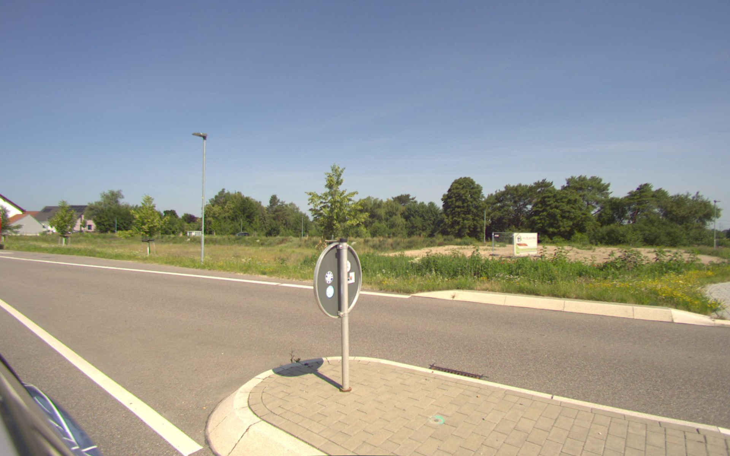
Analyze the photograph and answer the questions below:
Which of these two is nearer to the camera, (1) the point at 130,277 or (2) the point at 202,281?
(2) the point at 202,281

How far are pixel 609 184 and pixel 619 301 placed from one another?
275 ft

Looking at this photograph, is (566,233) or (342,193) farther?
(566,233)

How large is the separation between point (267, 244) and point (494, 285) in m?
69.6

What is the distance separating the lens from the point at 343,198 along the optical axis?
12874 millimetres

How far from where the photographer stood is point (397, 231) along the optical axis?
76267 mm

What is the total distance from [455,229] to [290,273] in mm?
64403

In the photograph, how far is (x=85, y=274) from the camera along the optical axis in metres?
12.7

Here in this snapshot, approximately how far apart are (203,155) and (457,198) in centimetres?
6504

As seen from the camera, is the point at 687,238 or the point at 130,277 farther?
the point at 687,238

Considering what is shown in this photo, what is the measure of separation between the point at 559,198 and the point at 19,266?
7317 cm

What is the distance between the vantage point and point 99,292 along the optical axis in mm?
9089

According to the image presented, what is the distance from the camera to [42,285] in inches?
412

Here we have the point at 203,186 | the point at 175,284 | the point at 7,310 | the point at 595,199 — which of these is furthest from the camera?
the point at 595,199

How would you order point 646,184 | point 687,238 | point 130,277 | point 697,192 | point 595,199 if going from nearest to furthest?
point 130,277 → point 687,238 → point 697,192 → point 646,184 → point 595,199

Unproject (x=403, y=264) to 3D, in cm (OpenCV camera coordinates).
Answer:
(252, 210, 2169)

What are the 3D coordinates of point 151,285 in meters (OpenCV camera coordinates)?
(-5.55, 1.52, 10.15)

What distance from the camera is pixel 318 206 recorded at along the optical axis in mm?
13446

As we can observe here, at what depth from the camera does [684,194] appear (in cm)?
5893

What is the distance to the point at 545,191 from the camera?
7008cm

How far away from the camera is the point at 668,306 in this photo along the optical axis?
6.55 metres

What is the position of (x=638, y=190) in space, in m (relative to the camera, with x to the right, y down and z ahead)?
(48.09, -6.11, 65.28)

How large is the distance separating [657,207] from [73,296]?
7791cm
